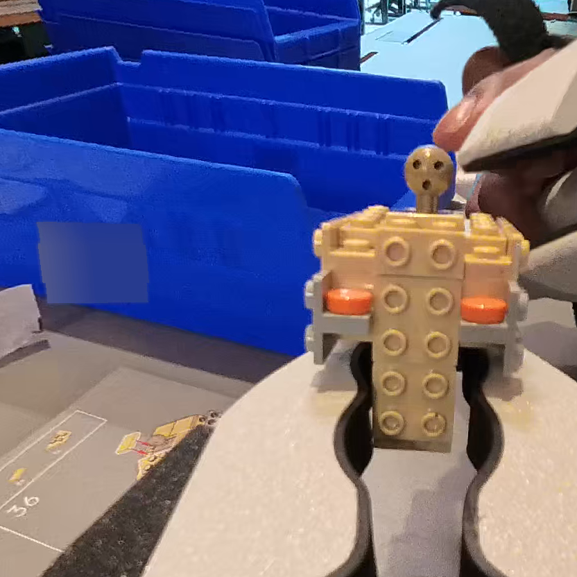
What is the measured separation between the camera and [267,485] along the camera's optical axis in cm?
8.2

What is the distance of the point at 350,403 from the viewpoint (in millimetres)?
97

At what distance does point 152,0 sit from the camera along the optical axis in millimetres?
660

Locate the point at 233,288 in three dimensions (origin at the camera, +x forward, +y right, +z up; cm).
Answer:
(29.4, -2.3, -0.3)

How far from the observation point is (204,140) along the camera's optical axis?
1.665 ft

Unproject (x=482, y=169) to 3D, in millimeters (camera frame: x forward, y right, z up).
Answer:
(132, 47, 28)

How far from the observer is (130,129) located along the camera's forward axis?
541 mm

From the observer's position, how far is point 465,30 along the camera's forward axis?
190.8 centimetres

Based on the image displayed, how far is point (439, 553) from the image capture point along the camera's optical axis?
0.19 metres

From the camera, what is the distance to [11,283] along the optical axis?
38.8 centimetres

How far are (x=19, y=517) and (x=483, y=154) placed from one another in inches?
8.34

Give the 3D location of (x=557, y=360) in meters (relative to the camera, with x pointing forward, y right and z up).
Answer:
(0.278, 0.147, -0.039)

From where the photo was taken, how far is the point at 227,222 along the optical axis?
10.67 inches
